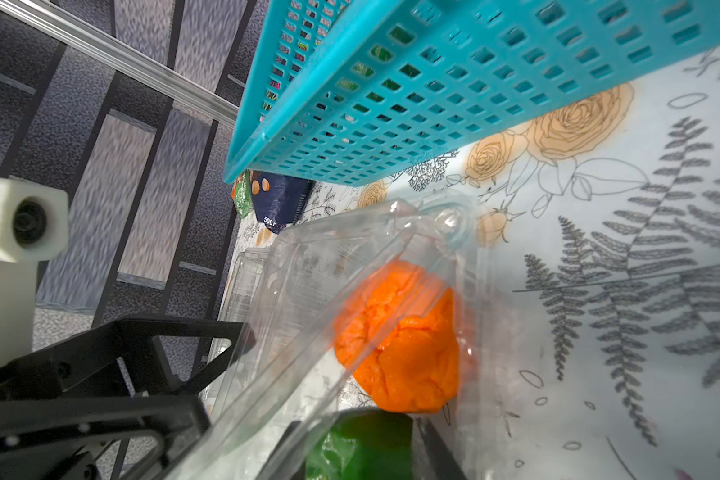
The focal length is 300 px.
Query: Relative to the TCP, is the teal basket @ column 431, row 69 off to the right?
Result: Yes
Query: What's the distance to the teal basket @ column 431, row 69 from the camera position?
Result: About 112 mm
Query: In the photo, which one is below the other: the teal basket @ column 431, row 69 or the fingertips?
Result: The fingertips
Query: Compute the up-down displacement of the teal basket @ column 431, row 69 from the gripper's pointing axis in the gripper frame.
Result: Up by 98 mm
